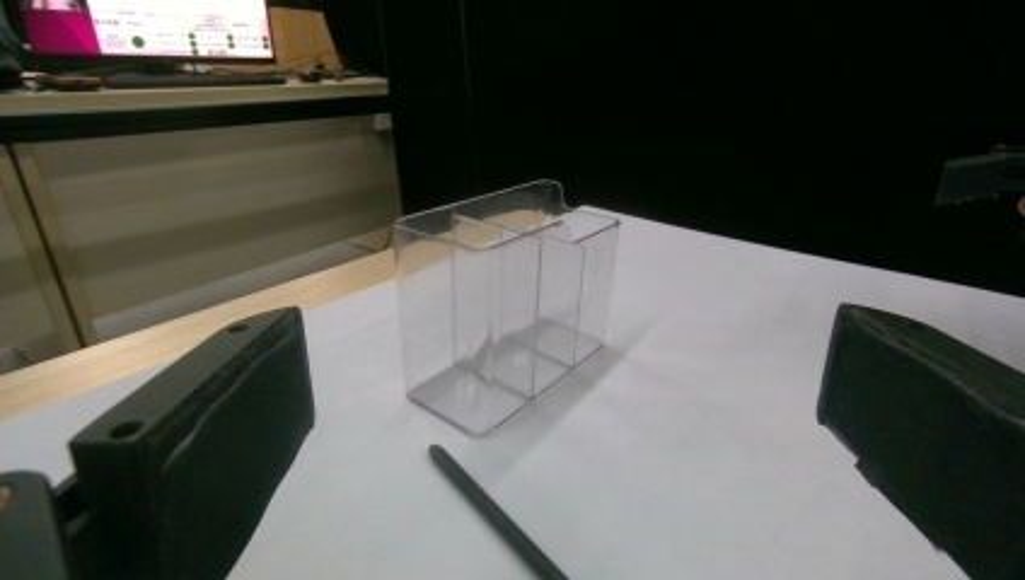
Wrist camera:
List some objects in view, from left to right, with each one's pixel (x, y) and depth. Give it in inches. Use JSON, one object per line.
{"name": "black keyboard", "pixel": [119, 80], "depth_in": 52.8}
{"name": "brown cardboard box", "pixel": [300, 37], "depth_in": 77.2}
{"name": "black pen", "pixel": [475, 494], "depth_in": 8.8}
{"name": "clear plastic organizer", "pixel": [506, 293], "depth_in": 9.5}

